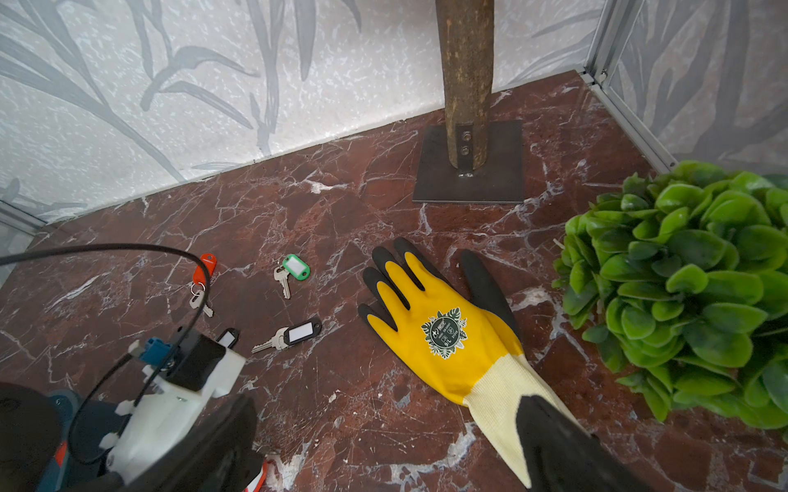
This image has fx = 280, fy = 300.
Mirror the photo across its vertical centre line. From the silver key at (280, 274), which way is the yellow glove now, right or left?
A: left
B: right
A
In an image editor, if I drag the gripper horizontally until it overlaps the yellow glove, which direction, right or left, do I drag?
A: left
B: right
B
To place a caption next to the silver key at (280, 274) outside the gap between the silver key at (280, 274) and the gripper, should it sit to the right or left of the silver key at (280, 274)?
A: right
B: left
B
